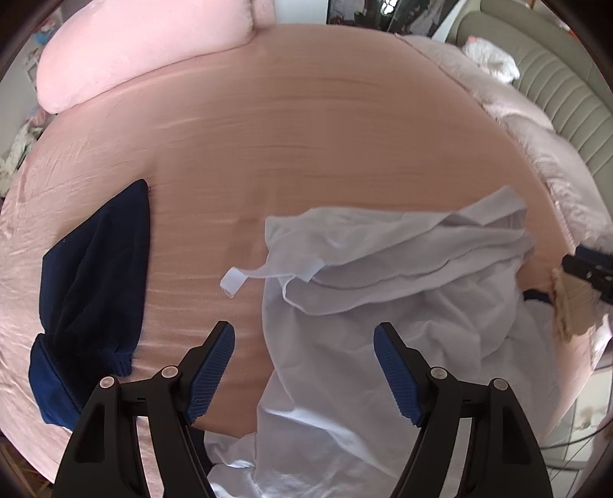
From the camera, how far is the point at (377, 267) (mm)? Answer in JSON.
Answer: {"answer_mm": 178}
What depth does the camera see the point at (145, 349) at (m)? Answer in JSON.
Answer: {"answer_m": 0.162}
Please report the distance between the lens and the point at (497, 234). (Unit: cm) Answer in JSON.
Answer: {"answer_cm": 17.7}
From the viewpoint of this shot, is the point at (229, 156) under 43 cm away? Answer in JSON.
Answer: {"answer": true}
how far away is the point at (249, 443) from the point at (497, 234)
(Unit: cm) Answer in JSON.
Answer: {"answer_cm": 29.1}
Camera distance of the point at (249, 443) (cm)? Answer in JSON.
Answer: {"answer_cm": 13.9}
